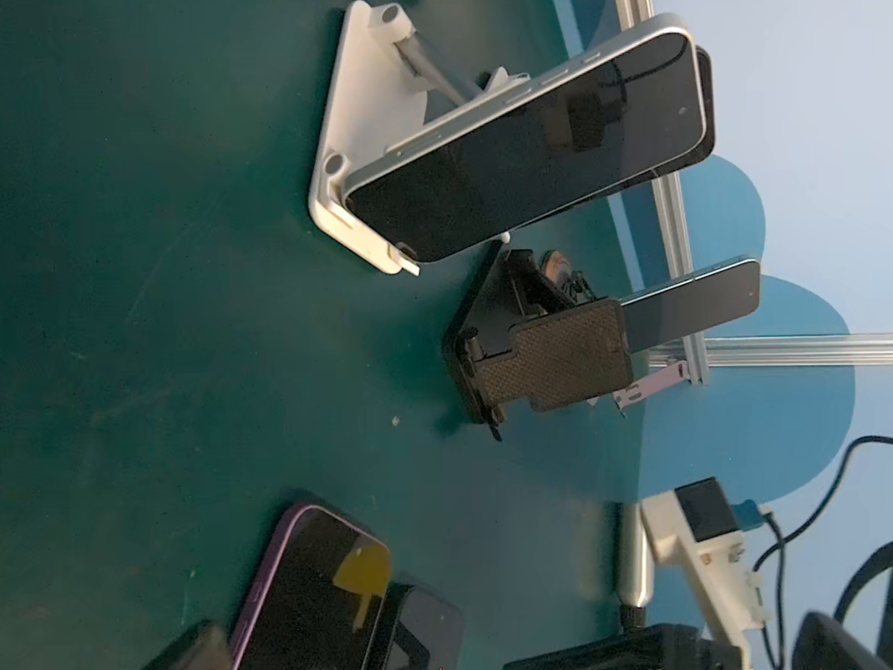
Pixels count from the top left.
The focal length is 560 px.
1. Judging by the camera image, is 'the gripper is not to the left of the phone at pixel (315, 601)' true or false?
True.
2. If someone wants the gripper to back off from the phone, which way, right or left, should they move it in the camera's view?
Right.
